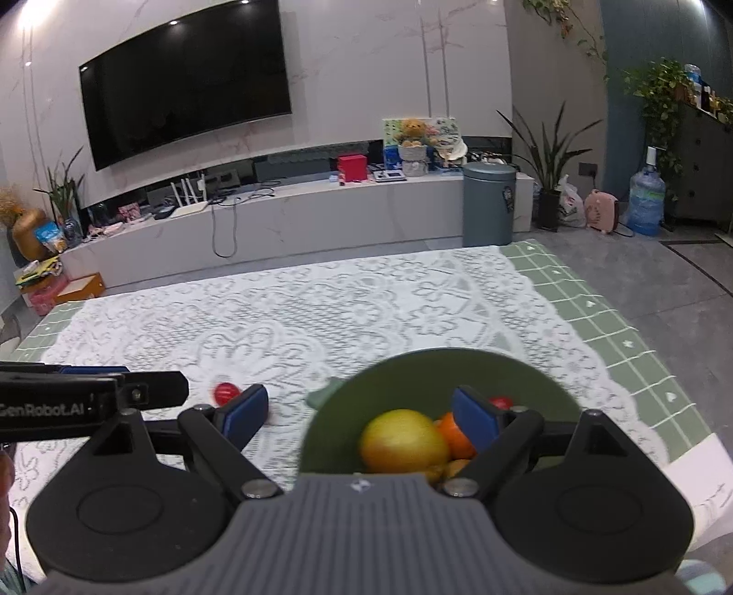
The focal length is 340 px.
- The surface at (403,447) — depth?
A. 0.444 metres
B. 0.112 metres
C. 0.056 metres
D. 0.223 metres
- D. 0.223 metres
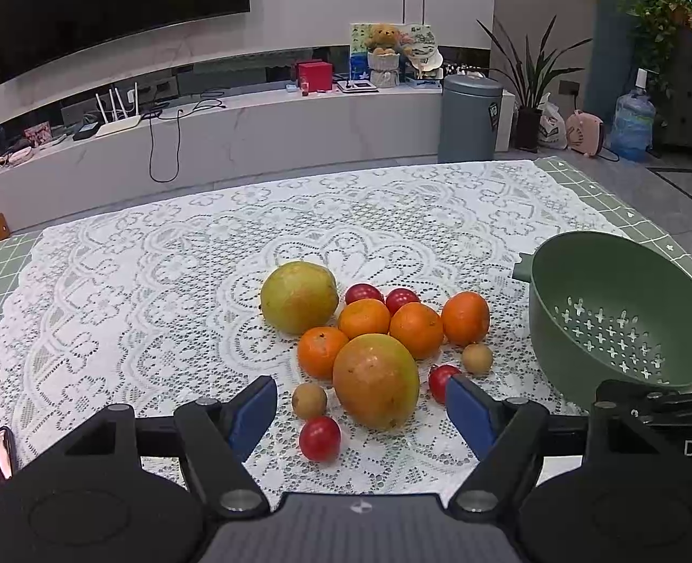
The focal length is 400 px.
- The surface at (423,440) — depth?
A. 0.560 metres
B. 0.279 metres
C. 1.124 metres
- B. 0.279 metres
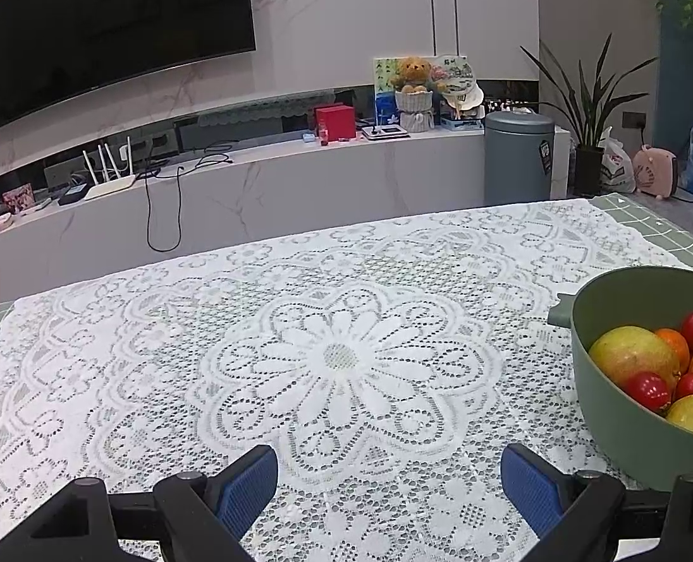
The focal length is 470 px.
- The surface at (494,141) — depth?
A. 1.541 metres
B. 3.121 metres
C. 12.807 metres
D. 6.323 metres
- A. 1.541 metres
